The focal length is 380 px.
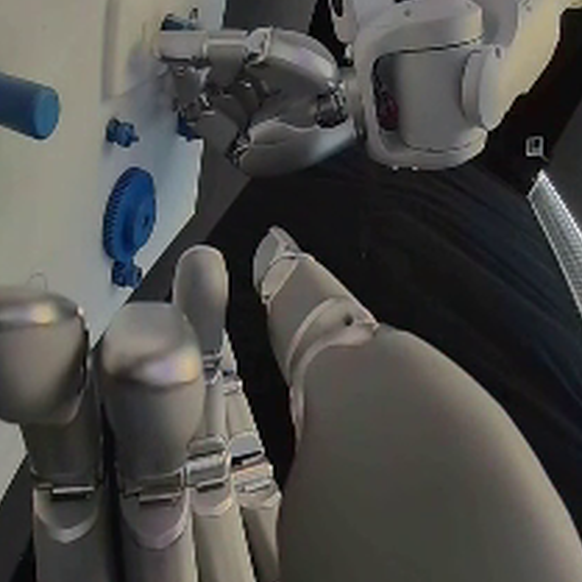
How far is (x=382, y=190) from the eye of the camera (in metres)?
1.70

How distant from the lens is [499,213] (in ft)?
7.13

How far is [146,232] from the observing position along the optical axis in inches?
11.66

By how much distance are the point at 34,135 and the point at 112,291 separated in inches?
8.14

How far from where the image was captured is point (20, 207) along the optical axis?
0.17 meters

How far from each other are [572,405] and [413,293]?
794mm

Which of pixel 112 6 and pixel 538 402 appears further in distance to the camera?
pixel 538 402

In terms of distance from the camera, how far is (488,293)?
58.52 inches

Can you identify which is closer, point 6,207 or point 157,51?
point 6,207

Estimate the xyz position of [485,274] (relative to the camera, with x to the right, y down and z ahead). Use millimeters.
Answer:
(884, -86, 1583)

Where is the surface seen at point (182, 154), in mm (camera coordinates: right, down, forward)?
(-107, -110, 364)

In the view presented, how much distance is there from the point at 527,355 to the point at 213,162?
54.51 inches

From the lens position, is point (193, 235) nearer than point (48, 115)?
No

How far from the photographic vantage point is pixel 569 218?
220.4 cm

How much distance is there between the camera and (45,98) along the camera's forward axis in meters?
0.11

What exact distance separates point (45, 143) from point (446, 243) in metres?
1.66

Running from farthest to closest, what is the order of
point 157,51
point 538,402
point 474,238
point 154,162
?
point 474,238 > point 538,402 > point 154,162 > point 157,51

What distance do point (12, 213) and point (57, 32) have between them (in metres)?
0.07

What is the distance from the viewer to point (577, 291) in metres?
1.89

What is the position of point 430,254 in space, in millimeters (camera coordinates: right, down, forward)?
(568, -131, 1490)

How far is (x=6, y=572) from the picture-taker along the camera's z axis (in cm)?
21.8

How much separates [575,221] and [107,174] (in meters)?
2.84

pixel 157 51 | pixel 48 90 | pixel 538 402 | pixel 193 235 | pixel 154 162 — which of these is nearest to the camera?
pixel 48 90
